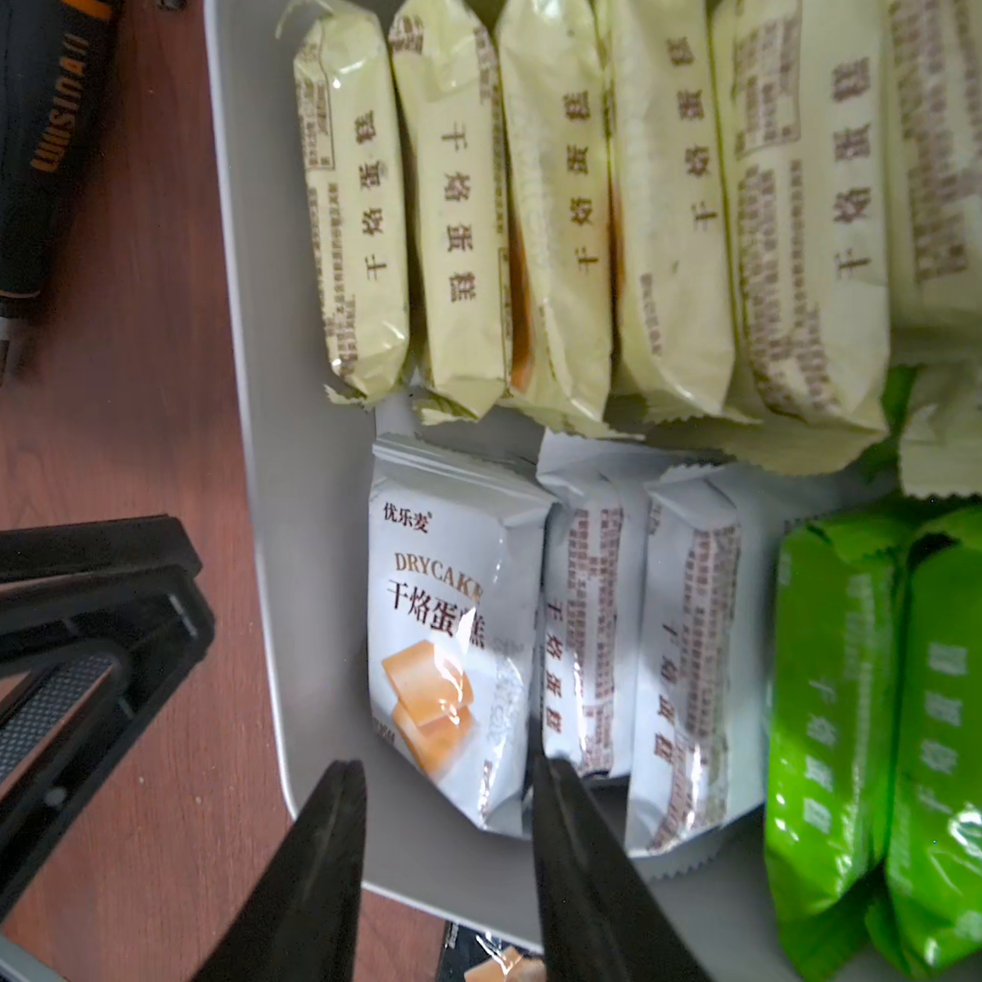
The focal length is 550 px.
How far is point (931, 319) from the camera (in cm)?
8.4
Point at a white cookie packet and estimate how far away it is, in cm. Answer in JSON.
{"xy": [452, 633], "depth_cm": 12.3}
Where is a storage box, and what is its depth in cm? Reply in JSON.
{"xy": [279, 544], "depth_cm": 12.2}
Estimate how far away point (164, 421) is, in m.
0.195
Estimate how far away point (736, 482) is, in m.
0.104
